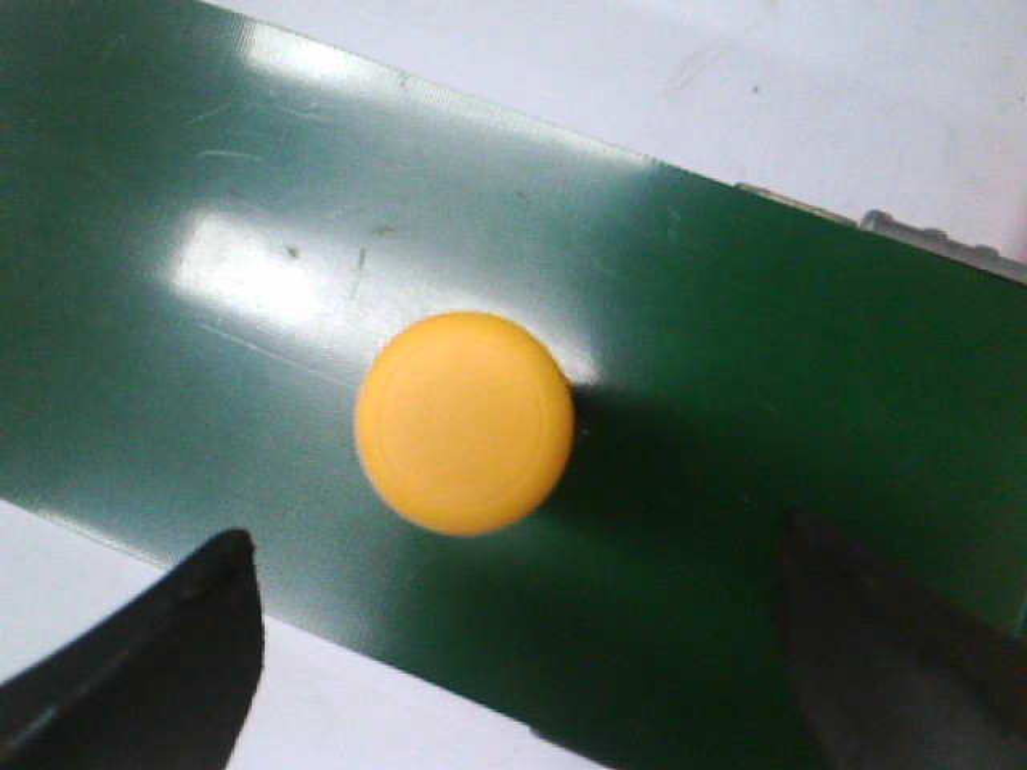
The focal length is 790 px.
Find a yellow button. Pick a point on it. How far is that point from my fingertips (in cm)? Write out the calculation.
Where the fingertips would meet: pixel (528, 583), depth ≈ 11.7 cm
Yellow button: pixel (466, 408), depth ≈ 12.2 cm
Forward = object depth − fingertip depth = 12.2 − 11.7 = 0.5 cm
Right of the fingertips ≈ -0.9 cm
Down from the fingertips ≈ -2.5 cm
Total distance = √(forward² + right² + down²) = √(0.5² + (-0.9)² + (-2.5)²) = 2.7 cm
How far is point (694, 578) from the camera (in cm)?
20.2
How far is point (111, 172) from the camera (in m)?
0.22
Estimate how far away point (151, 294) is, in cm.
21.7
